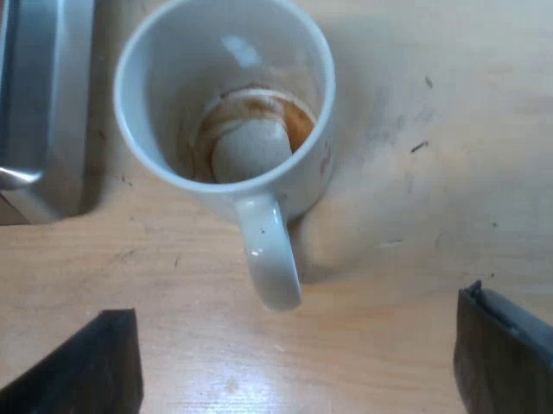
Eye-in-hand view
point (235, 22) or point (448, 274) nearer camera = point (235, 22)
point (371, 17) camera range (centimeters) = 29.7
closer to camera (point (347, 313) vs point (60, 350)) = point (60, 350)
